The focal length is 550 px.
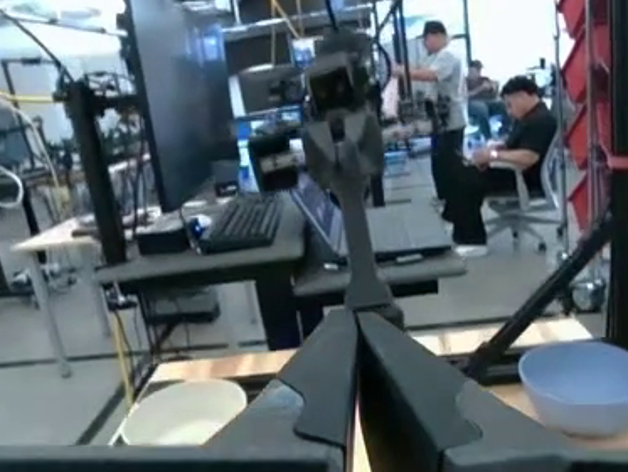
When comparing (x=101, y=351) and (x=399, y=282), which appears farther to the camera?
(x=101, y=351)

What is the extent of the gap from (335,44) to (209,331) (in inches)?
106.37

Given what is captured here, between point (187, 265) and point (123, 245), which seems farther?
point (123, 245)

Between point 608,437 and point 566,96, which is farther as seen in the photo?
point 566,96

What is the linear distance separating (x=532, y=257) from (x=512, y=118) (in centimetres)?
92.7

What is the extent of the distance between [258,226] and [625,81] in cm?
78.3

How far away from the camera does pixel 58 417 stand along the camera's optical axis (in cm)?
256.0

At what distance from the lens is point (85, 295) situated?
425.8 cm

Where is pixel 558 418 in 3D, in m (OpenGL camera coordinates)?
(0.298, -0.223, -0.663)

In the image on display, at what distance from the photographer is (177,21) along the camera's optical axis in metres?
1.28

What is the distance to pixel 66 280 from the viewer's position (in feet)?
14.46

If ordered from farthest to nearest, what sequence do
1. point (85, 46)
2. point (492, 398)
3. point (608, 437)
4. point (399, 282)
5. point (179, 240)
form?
1. point (85, 46)
2. point (179, 240)
3. point (399, 282)
4. point (608, 437)
5. point (492, 398)

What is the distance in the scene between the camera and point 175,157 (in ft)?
3.85

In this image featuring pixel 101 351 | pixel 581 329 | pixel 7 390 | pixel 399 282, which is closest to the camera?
pixel 581 329

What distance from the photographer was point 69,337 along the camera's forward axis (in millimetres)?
3484

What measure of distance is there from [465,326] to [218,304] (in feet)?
4.74

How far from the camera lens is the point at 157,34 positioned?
3.740 feet

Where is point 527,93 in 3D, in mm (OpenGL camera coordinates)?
(1393, 928, -3571)

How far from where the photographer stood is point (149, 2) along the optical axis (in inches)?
44.10

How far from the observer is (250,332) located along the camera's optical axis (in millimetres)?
2979

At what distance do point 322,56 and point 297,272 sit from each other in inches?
26.37

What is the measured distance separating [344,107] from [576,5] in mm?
2749

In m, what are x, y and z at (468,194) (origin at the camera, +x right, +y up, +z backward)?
(0.986, 0.263, -3.495)
